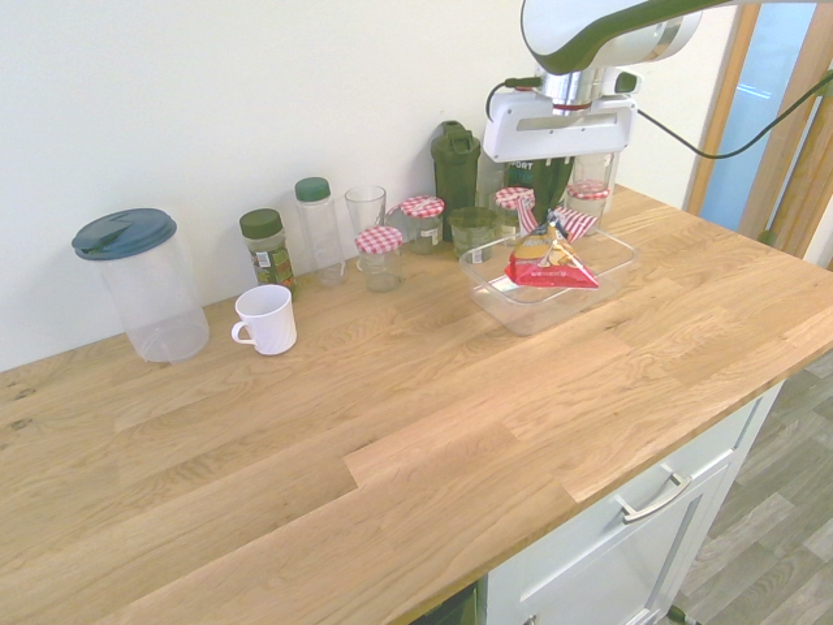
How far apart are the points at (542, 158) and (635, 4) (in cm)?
27.3
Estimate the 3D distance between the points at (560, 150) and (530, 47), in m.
0.193
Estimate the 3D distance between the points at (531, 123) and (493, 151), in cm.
5.6
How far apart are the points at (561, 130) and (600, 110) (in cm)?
5.4
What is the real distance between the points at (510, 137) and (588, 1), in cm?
21.1
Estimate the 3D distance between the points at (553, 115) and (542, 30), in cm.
17.6
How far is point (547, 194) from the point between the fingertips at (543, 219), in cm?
4.5
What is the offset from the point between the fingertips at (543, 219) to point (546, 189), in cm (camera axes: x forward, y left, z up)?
-4.2, 0.7, 3.3
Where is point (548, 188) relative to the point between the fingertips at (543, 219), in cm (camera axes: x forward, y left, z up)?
-4.2, 0.3, 3.5
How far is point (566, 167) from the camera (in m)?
0.686
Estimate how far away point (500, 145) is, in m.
0.634
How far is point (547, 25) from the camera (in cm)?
45.9
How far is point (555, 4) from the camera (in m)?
0.447
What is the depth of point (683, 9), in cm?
38.0
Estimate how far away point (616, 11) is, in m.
0.413
